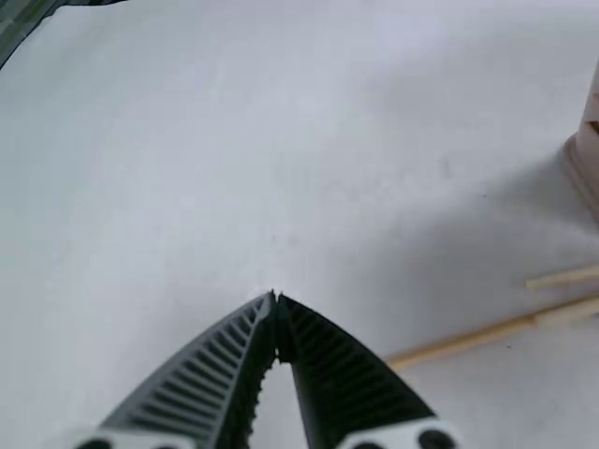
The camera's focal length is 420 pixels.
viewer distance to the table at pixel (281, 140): 27.2 centimeters
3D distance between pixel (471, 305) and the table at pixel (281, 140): 15.2 centimeters
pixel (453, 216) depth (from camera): 20.7 centimeters
